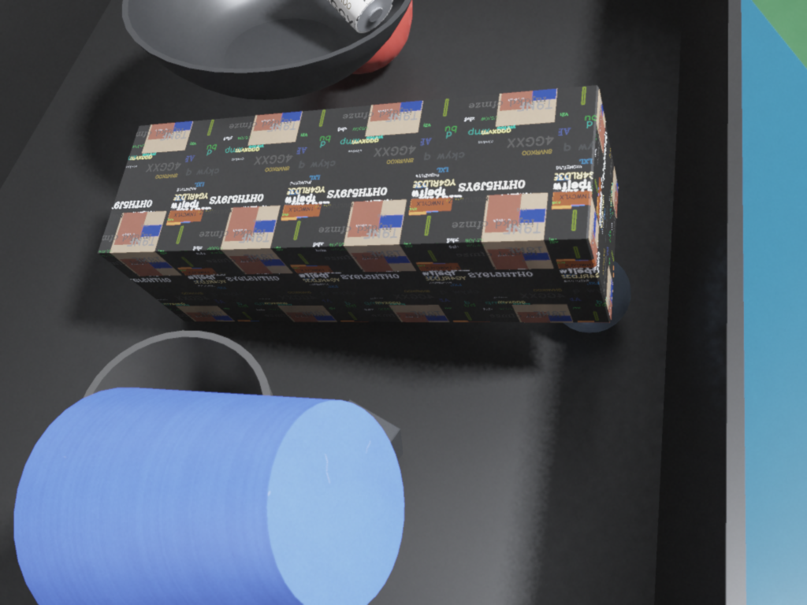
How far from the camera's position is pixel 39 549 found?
0.819 feet

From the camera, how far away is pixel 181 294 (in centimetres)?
42.8

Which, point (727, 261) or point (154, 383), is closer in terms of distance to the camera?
point (727, 261)

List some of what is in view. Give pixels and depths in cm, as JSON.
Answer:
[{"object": "cup", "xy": [209, 502], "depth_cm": 22.2}, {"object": "bowl", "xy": [256, 42], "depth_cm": 48.4}]

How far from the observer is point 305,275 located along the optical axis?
1.270 feet

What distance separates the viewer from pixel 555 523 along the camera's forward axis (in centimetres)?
39.3

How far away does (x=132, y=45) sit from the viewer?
58.5cm

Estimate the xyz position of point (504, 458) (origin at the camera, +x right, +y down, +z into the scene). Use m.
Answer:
(0.048, 0.073, 0.411)

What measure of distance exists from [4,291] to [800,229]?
0.44 m

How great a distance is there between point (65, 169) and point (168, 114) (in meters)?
0.07

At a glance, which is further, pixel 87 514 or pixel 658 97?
pixel 658 97

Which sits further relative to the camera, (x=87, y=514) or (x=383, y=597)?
(x=383, y=597)

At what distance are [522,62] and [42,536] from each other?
1.377 feet

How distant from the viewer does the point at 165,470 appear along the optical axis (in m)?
0.23

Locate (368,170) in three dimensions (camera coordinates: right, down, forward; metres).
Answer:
(-0.015, -0.056, 0.369)

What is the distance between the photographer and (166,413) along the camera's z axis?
251 millimetres

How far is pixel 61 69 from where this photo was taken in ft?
1.85

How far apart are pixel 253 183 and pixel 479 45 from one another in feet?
0.80
